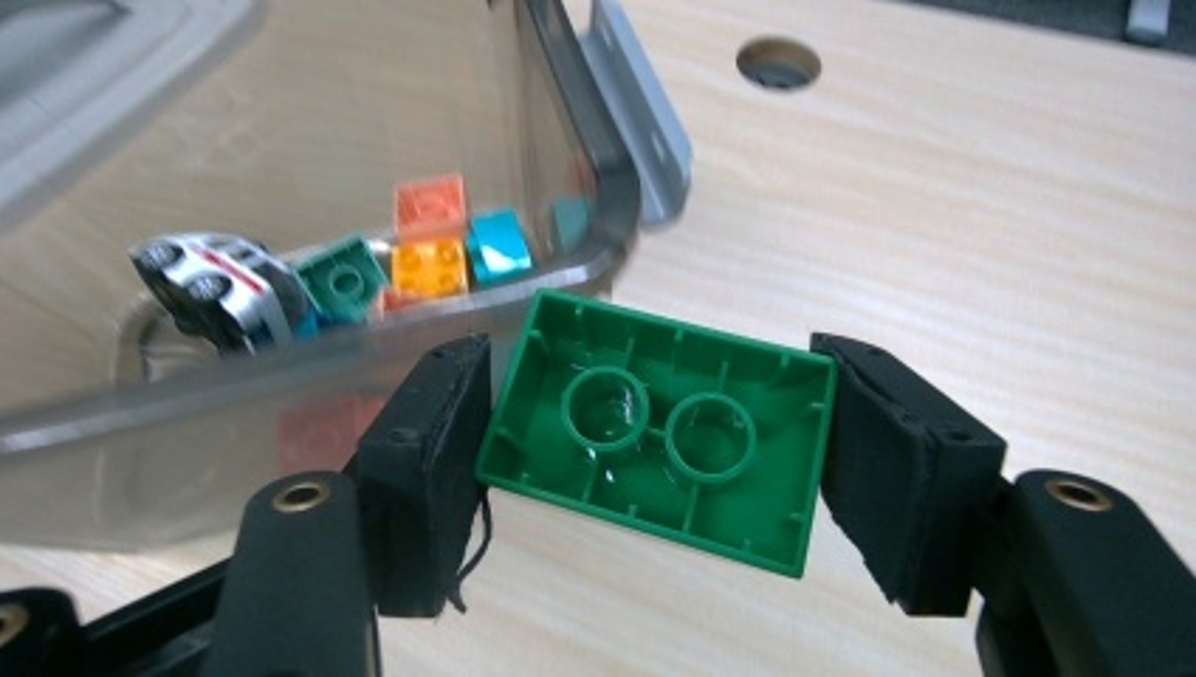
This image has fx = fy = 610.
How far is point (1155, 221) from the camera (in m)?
0.296
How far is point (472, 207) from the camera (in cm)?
30.3
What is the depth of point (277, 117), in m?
0.346
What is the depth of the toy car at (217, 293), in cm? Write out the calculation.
Physical size ~ 6.2 cm
Opposite edges: (153, 293), (306, 293)
Size in pixels = 306 - 153 = 153 px
Depth = focal length * physical size / size in pixels = 610 * 6.2 / 153 = 24.7 cm
